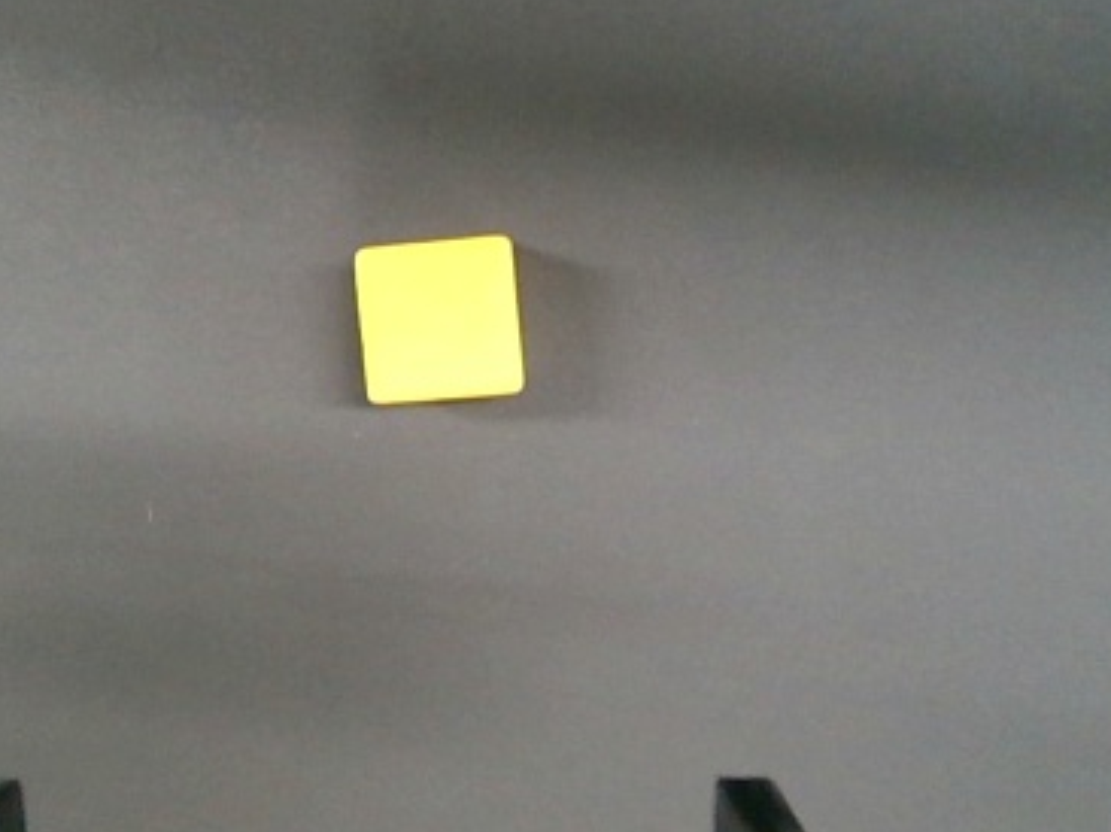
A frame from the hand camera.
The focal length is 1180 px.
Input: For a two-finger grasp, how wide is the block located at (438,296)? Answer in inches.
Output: Roughly 1.9 in
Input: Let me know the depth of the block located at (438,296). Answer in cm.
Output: Roughly 37.3 cm
